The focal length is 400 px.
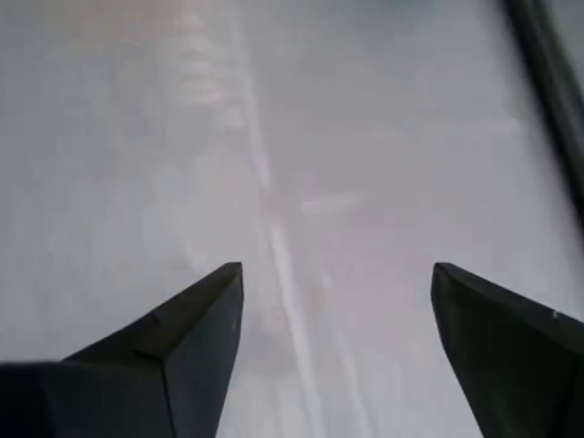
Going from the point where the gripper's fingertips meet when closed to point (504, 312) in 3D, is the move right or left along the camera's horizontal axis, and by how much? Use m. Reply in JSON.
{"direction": "right", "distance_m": 0.029}

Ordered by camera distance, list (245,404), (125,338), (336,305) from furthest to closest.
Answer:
1. (336,305)
2. (245,404)
3. (125,338)

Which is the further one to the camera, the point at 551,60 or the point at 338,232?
the point at 551,60

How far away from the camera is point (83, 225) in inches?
9.52

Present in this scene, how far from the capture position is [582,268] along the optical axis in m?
0.32

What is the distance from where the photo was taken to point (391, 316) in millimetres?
273

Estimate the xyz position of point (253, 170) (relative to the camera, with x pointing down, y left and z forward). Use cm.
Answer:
(-3.3, 2.7, 27.6)

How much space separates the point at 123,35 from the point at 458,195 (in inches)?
10.80

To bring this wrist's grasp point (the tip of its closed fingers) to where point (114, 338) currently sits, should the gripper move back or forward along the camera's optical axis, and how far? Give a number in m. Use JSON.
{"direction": "back", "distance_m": 0.043}

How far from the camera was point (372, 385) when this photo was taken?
10.20 inches

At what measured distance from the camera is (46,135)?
9.83 inches

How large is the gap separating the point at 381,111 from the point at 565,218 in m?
0.18

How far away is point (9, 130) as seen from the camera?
24.5 cm

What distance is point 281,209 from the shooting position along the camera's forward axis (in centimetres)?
27.4

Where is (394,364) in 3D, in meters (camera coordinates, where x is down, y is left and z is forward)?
(0.098, -0.069, 0.266)

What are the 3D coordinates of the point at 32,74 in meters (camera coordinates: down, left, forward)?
(-0.094, 0.169, 0.257)

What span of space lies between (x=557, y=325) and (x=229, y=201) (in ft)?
0.72

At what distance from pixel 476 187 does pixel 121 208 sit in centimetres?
26.4

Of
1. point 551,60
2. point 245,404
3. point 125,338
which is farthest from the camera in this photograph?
point 551,60

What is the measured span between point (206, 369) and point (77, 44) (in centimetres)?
27.4

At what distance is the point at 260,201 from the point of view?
0.892ft

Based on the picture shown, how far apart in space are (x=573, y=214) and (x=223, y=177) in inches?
11.52

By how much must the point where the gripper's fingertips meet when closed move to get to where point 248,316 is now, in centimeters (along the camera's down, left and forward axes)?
(4.4, 3.9, 14.2)

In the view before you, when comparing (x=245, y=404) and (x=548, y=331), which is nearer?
(x=548, y=331)

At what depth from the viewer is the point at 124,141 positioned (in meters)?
0.26

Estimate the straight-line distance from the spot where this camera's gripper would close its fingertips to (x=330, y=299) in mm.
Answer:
162

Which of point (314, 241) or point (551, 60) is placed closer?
point (314, 241)
